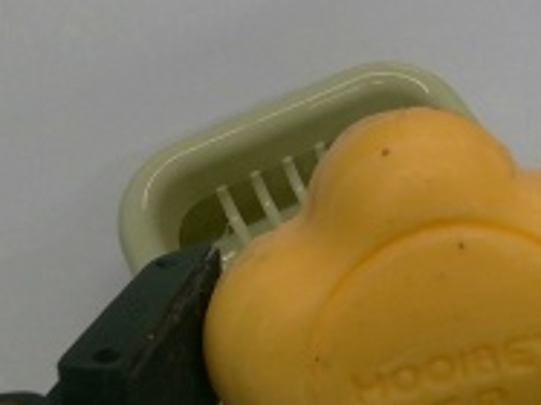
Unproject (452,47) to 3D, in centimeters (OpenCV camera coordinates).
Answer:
(5.7, -4.8, 19.3)

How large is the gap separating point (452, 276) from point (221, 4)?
161mm

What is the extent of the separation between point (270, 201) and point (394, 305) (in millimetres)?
89

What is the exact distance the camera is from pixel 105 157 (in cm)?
18.6

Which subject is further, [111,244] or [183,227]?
[111,244]

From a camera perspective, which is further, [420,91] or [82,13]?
[82,13]

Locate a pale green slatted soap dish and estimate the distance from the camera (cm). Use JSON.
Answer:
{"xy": [224, 186], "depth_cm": 15.3}

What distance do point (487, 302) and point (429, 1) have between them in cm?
15.6

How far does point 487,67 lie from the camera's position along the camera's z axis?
18.8cm

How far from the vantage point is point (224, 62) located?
0.649 feet

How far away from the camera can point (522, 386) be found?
0.070m

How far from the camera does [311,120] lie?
0.151 metres

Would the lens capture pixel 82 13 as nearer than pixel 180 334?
No

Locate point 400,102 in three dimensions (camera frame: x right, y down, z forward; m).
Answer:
(0.032, -0.024, 0.153)

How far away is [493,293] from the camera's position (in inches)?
2.69

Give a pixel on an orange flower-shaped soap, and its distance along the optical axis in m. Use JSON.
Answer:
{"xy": [441, 348], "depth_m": 0.070}

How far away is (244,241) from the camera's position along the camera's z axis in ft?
0.505

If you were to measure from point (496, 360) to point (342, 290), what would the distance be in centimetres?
2.0

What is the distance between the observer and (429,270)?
0.069 m
